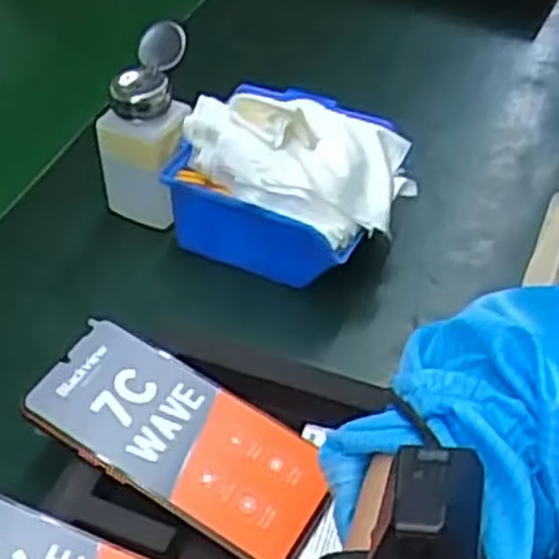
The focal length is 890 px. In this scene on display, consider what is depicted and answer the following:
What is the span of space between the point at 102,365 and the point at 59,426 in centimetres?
4.2

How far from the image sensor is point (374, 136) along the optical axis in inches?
23.39

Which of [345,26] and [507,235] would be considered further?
[345,26]

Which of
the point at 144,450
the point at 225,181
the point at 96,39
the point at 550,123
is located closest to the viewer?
the point at 144,450

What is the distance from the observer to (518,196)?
2.087 ft

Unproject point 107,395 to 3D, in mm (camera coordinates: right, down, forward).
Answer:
(-91, 62, 468)

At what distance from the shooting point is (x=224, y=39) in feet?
2.745

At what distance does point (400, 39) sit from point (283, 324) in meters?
0.333

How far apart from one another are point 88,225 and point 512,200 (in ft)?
0.984

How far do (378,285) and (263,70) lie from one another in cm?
35.7

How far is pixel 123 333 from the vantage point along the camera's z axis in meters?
0.496

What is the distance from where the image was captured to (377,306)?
57.7cm

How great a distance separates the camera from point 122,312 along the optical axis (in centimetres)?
56.5

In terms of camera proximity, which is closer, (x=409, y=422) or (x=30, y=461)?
(x=409, y=422)

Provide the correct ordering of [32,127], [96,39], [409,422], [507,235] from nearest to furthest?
[409,422] < [507,235] < [32,127] < [96,39]

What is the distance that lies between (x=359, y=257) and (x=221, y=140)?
0.118 metres

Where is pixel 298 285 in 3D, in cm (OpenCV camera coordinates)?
(1.3, 0.4, 58.4)

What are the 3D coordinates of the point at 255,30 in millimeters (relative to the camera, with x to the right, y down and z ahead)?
(-23, -234, 840)

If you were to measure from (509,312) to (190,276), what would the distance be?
0.248 m

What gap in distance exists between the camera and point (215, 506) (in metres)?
0.443

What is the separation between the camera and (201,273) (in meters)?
0.602

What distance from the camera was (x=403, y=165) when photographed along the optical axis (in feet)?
1.956

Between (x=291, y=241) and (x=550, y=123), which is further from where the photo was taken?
(x=550, y=123)
